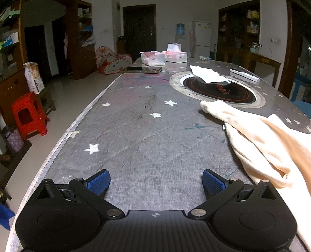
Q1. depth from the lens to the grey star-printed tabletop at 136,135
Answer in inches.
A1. 8.6 inches.

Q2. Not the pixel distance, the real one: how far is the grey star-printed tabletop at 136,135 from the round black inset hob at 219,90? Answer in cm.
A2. Around 30.9 centimetres, point to point.

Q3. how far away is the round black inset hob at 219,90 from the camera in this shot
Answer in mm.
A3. Estimated at 388 millimetres.

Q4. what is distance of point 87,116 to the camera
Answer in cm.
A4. It's about 27.1 centimetres away.

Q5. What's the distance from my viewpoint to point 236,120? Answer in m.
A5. Point 236,120 sits about 0.214 metres away.

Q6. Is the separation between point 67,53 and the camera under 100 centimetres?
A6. No.

